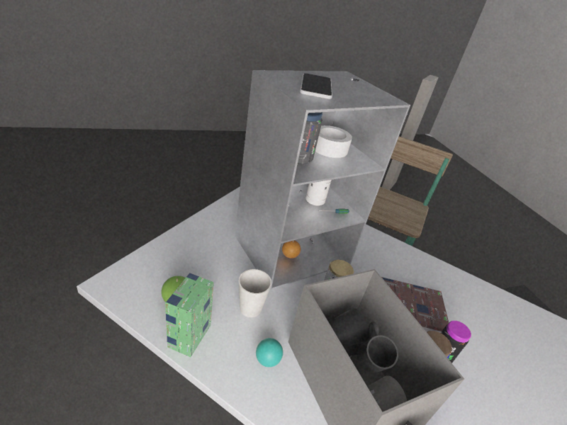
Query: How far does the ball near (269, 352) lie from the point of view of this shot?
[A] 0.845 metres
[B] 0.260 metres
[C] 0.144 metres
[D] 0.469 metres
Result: A
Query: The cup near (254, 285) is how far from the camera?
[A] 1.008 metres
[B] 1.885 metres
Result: A
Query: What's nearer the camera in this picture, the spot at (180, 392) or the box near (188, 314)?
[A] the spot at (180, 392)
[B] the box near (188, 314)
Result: B
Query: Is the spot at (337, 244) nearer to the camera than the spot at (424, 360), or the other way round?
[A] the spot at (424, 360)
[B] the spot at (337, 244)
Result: A
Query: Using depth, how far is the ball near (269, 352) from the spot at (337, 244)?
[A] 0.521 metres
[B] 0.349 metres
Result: A
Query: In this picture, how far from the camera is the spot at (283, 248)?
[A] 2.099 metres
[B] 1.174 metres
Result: B
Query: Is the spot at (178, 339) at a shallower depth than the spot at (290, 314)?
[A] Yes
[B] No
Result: A
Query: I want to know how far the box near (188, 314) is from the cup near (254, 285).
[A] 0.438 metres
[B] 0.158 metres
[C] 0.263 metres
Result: C
